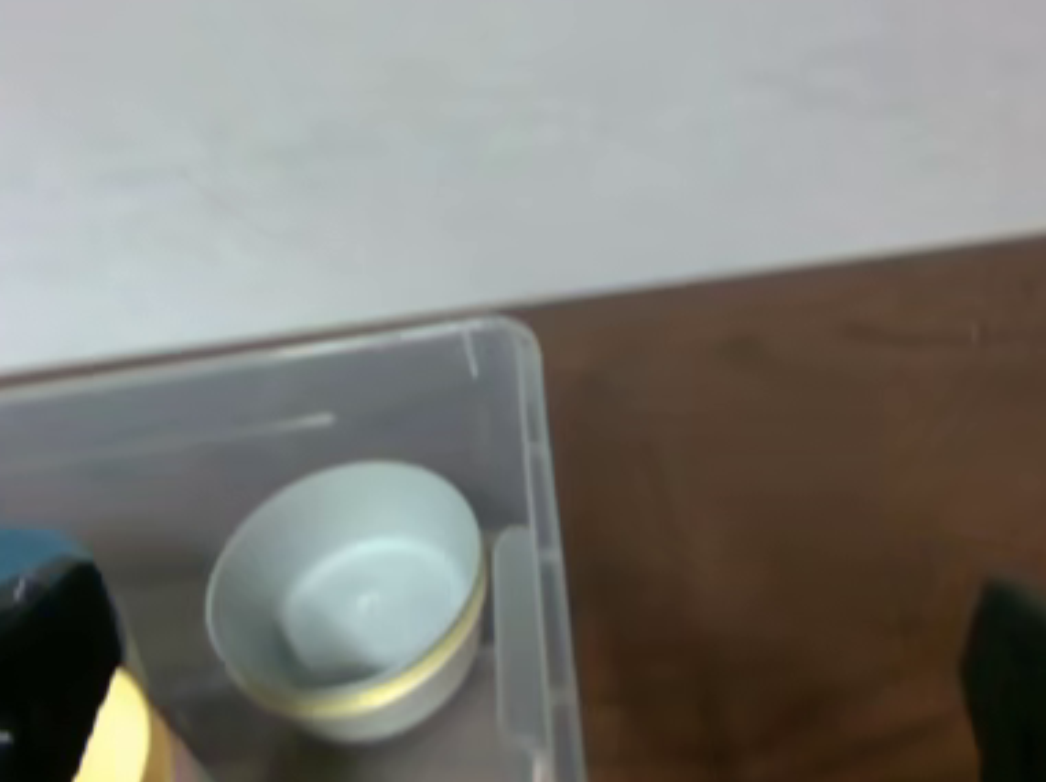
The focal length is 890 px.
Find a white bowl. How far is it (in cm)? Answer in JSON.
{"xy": [347, 580], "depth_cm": 43.1}
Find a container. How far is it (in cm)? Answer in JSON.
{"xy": [133, 459], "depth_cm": 42.5}
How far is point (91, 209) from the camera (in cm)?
57.2
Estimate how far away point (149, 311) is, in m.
0.624
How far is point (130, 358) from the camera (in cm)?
64.9
